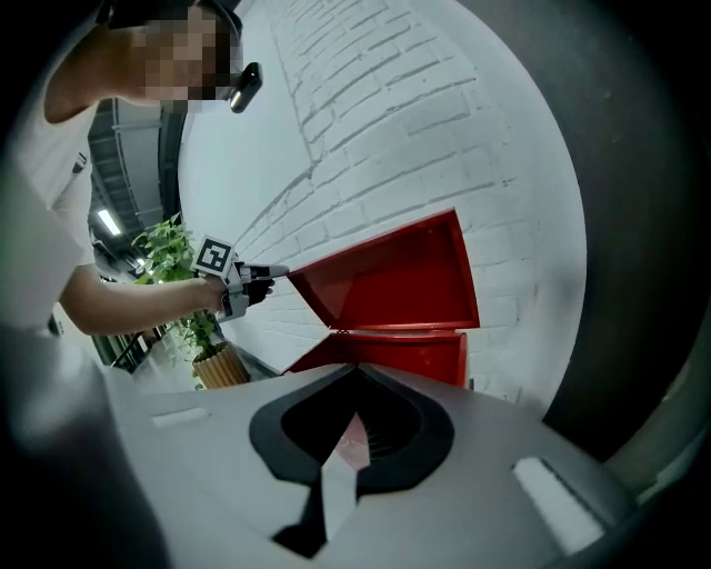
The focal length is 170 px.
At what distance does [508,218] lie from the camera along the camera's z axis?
196 millimetres

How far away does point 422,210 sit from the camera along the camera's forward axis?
0.877 feet

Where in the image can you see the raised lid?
(389, 278)

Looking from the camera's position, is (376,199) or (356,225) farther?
(356,225)

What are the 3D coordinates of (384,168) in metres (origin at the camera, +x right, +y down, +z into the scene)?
(0.052, -0.212, 0.274)

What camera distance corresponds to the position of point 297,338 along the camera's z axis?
695 mm

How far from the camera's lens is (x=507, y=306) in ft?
0.776

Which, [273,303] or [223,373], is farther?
[223,373]

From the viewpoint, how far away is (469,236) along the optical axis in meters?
0.240

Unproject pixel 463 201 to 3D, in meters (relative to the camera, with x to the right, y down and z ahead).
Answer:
(0.170, -0.129, 0.226)

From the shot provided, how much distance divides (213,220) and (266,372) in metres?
1.212

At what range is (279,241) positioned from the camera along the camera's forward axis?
52.3 centimetres

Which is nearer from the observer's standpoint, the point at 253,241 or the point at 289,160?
the point at 289,160

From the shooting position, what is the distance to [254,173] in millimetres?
479

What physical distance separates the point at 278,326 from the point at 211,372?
0.929 metres

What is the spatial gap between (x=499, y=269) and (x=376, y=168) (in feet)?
0.929

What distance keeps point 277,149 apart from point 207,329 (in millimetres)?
1388

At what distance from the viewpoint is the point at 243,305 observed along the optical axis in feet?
0.927
